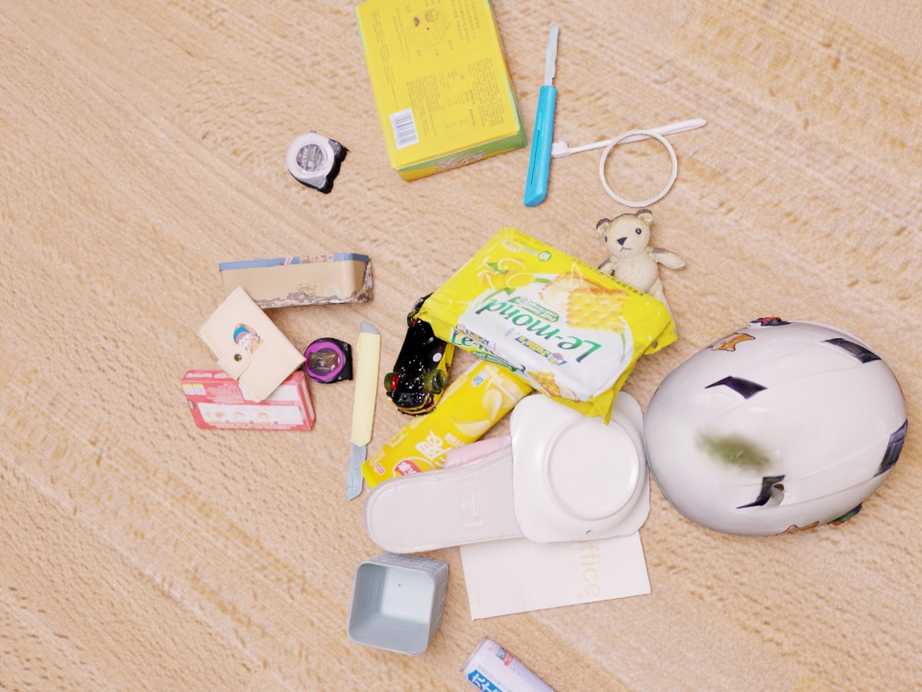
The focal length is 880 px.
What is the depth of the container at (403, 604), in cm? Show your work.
Edge pixels: (405, 555), (390, 651)
True span parallel to the image plane ~ 10.9 cm
Apparent span = sqrt((405 - 390)**2 + (651 - 555)**2) = 97 px
Distance = focal length * true span / apparent span = 880 * 10.9 / 97 = 98.9 cm
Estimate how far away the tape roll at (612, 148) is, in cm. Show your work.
Edge pixels: (598, 169), (677, 169)
True span parallel to the image plane ~ 9.1 cm
Apparent span = 677 - 598 = 79 px
Distance = focal length * true span / apparent span = 880 * 9.1 / 79 = 101.4 cm
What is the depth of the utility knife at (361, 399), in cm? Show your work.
Edge pixels: (369, 323), (358, 496)
True span parallel to the image plane ~ 20.9 cm
Apparent span = sqrt((369 - 358)**2 + (496 - 323)**2) = 173 px
Distance = focal length * true span / apparent span = 880 * 20.9 / 173 = 106.3 cm
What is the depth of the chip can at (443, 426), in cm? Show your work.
Edge pixels: (372, 486), (504, 367)
True span parallel to the image plane ~ 20.4 cm
Apparent span = sqrt((504 - 372)**2 + (486 - 367)**2) = 178 px
Distance = focal length * true span / apparent span = 880 * 20.4 / 178 = 100.9 cm
